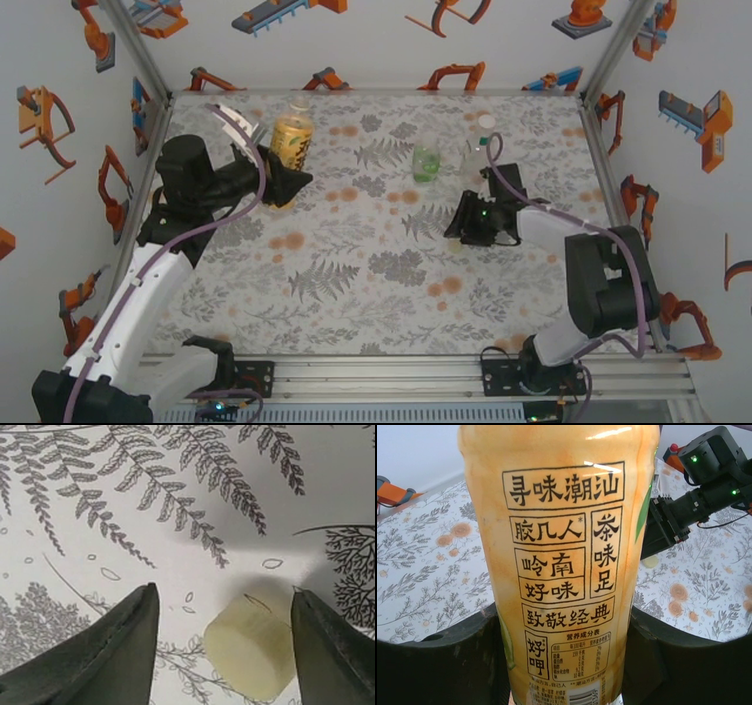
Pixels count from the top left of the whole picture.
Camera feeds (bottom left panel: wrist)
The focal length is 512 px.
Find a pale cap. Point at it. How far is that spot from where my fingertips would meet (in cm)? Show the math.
Where the fingertips would meet: pixel (225, 598), depth ≈ 14.9 cm
Pale cap: pixel (248, 645), depth ≈ 15.1 cm
Ahead = object depth - fingertip depth = 15.1 - 14.9 = 0.2 cm
Right of the fingertips ≈ 0.7 cm
Down from the fingertips ≈ 1.4 cm
Distance = sqrt(ahead^2 + right^2 + down^2) = sqrt(0.2^2 + 0.7^2 + 1.4^2) = 1.6 cm
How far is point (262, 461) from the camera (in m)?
0.136
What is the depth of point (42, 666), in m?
0.086
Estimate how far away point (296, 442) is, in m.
0.129
